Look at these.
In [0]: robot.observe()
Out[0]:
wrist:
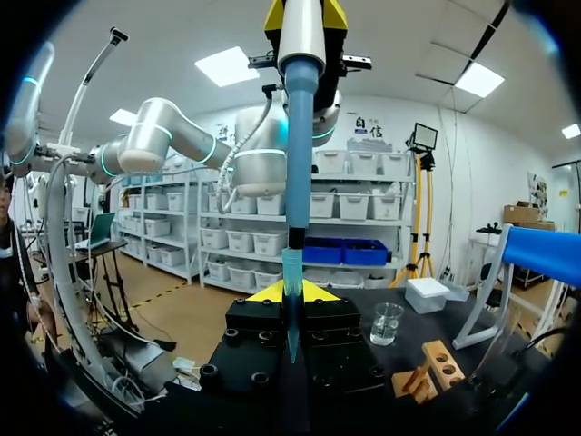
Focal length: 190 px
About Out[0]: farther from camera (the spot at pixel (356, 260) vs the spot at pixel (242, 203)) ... The spot at pixel (242, 203).
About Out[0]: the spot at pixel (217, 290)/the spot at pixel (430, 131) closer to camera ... The spot at pixel (430, 131).
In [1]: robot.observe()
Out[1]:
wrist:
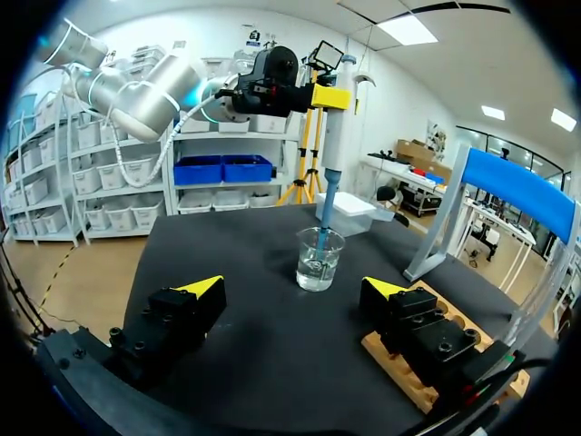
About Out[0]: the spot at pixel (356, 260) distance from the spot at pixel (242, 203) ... 130 cm.
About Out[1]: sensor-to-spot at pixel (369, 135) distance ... 261 cm.
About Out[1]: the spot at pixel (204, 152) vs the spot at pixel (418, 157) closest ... The spot at pixel (204, 152).
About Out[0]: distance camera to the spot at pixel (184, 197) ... 211 cm.
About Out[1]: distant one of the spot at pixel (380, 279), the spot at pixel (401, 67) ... The spot at pixel (401, 67).
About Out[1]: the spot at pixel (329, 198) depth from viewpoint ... 24 cm.
